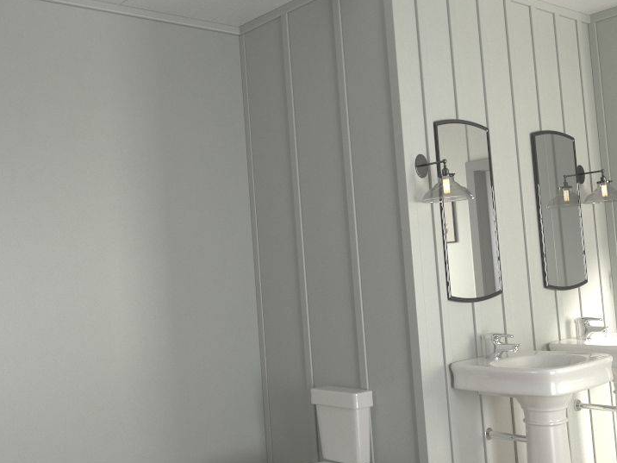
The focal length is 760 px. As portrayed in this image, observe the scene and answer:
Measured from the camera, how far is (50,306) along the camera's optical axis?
351 cm

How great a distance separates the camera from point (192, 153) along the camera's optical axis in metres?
4.09

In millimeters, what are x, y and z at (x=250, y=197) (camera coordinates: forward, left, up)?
(4311, 330, 191)

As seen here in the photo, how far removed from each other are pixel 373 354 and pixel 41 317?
1.55 m

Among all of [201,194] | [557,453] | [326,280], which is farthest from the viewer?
[201,194]

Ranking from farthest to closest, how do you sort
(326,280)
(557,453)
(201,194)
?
(201,194) → (326,280) → (557,453)

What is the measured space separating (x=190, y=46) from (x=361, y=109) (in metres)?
1.11

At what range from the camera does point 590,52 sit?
462cm

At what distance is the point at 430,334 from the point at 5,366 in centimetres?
190

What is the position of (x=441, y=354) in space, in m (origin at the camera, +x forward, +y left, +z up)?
(3.49, -0.61, -0.56)

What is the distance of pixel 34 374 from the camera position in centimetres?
344

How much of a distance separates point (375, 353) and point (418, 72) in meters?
1.33

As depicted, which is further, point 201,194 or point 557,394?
point 201,194

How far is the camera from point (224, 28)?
4278mm

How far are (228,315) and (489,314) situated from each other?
1381 millimetres

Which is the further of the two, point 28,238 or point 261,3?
point 261,3

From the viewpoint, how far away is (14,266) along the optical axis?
3414 mm

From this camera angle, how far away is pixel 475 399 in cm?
362

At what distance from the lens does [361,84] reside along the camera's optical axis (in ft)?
11.9

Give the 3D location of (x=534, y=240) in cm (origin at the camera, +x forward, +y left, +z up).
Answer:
(406, -120, -5)

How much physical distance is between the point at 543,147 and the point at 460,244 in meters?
0.94

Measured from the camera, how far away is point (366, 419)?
3585 millimetres

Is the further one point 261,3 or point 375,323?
point 261,3
